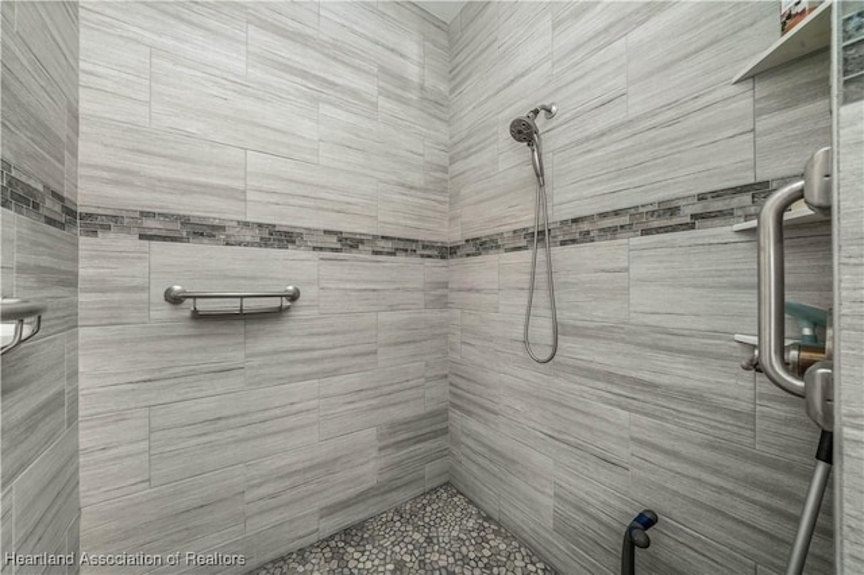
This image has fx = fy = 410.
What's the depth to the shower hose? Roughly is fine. 1.6 m
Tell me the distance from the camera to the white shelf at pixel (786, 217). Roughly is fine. 1.0 m
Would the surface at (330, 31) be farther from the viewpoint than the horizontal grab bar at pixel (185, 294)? yes
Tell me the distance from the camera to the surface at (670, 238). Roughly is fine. 1.3 m
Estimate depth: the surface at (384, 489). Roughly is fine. 1.9 m
